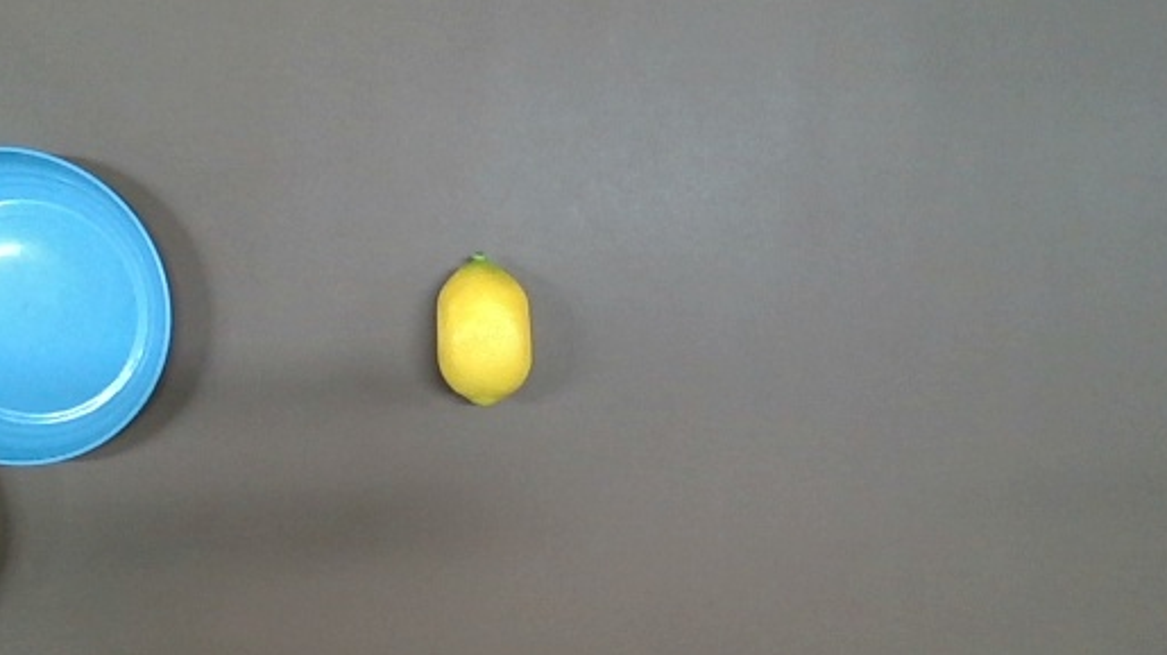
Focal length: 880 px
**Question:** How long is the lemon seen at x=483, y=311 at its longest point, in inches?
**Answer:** It comes to about 3.6 inches.

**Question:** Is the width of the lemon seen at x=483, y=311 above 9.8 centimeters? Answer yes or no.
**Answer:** no

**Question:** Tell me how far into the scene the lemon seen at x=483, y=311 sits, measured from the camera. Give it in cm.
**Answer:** I'd say 51.4 centimeters.

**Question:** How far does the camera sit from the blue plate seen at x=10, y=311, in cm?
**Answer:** 55.3 centimeters.

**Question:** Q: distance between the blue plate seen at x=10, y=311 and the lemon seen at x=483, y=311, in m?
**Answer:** Best guess: 0.304 meters.

